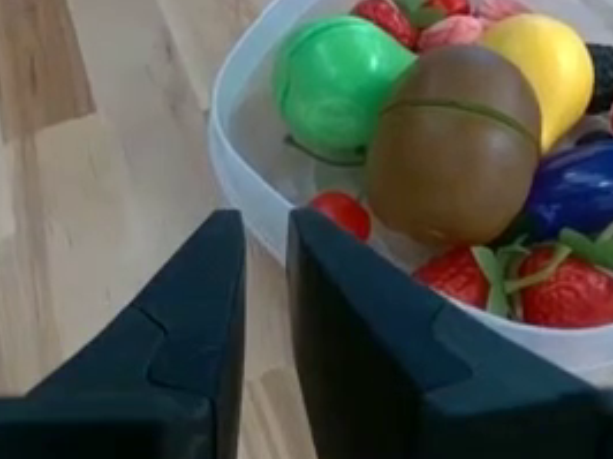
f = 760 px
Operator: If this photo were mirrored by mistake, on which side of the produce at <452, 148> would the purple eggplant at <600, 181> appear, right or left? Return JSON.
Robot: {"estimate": "left"}
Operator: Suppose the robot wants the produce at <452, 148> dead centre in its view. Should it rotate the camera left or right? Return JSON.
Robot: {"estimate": "right"}
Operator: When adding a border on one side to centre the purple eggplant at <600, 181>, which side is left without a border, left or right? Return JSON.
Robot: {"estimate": "left"}
